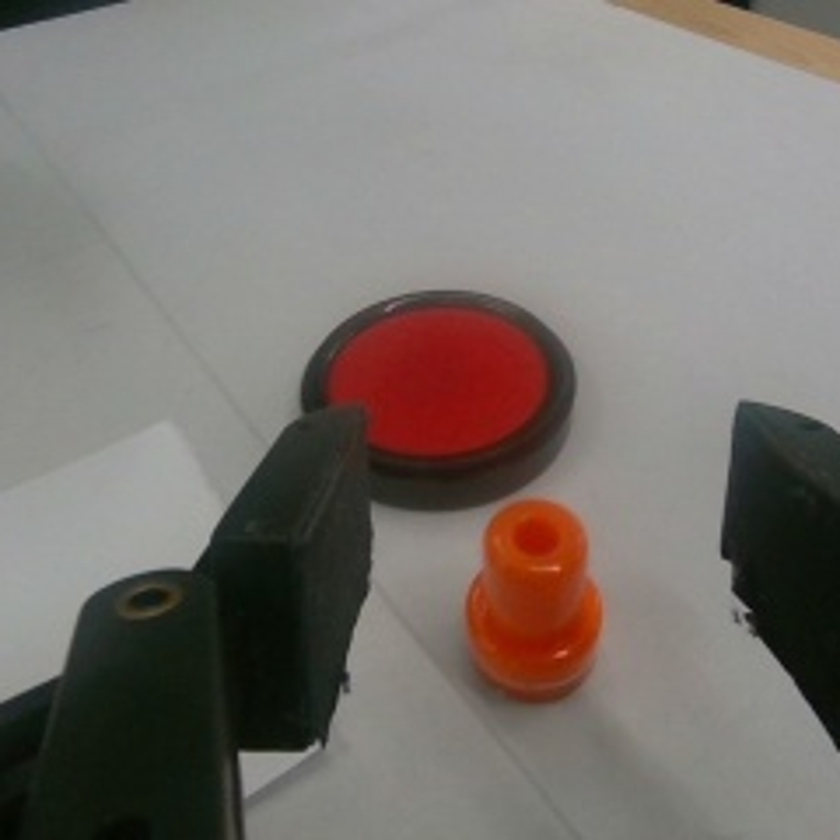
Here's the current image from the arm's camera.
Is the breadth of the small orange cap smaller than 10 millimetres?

nope

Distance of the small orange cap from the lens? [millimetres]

128 millimetres

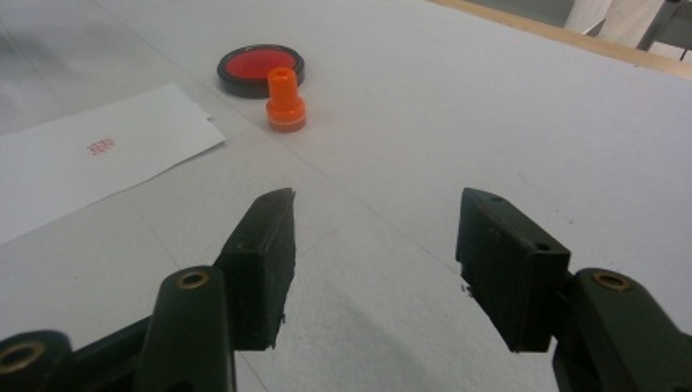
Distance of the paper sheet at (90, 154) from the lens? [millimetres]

224 millimetres

